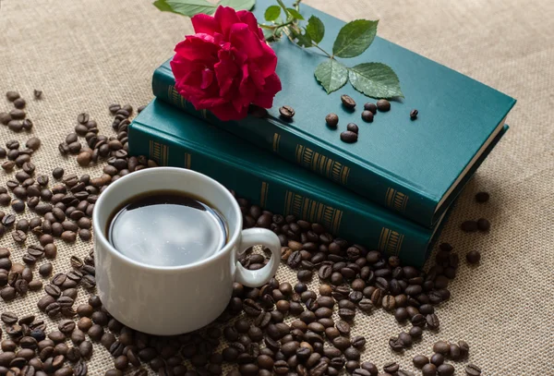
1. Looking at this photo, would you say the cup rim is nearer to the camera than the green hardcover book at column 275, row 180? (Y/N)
Y.
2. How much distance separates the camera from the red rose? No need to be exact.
It's 65 cm away.
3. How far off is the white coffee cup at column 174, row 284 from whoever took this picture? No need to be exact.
Close to 57 cm.
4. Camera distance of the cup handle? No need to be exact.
Its depth is about 61 cm.
